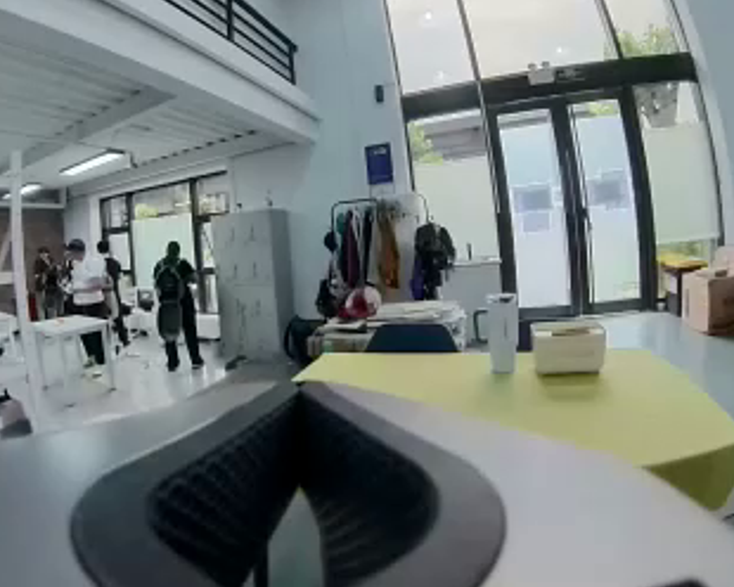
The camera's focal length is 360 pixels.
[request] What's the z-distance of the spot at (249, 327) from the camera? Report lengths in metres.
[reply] 4.258
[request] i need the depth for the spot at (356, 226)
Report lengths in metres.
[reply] 3.635
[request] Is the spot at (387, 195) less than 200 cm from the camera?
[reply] no
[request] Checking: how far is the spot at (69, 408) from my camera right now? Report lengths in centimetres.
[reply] 279.5
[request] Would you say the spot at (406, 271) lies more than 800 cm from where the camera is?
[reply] no
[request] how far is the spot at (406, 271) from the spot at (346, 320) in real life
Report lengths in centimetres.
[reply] 93.3
